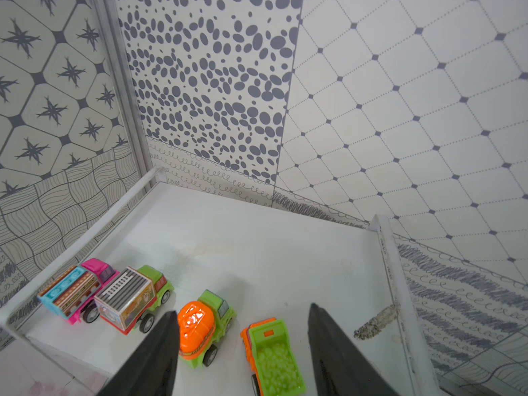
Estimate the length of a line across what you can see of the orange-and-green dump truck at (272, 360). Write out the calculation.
Physical size: about 2.8 cm
Edge pixels: (252, 368), (293, 354)
Size in the image = sqrt((293 - 252)^2 + (368 - 354)^2) = 43 px
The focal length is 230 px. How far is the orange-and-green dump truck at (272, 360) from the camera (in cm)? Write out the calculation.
Depth = focal length * physical size / size in the image = 230 * 2.8 / 43 = 15.0 cm
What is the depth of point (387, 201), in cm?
35.0
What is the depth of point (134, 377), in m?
0.062
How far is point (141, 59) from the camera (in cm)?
48.0
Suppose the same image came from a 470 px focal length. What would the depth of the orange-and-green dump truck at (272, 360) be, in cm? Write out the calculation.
Depth = focal length * physical size / size in the image = 470 * 2.8 / 43 = 30.6 cm
